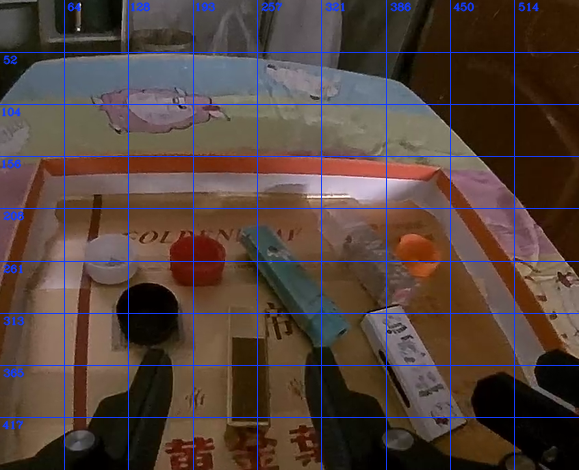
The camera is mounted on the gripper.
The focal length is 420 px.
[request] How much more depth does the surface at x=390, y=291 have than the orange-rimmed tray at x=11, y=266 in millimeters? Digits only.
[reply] 55
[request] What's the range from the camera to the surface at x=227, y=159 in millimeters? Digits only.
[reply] 275
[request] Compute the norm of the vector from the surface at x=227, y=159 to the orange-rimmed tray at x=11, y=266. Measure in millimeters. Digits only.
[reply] 153
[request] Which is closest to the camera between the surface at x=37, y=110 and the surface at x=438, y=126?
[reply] surface at x=37, y=110
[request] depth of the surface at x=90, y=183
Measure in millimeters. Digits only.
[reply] 255
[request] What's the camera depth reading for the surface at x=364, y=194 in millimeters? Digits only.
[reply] 321
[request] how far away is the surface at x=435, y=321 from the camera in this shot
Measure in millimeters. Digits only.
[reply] 243
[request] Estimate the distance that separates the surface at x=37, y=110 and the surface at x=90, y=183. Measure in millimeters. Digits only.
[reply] 173
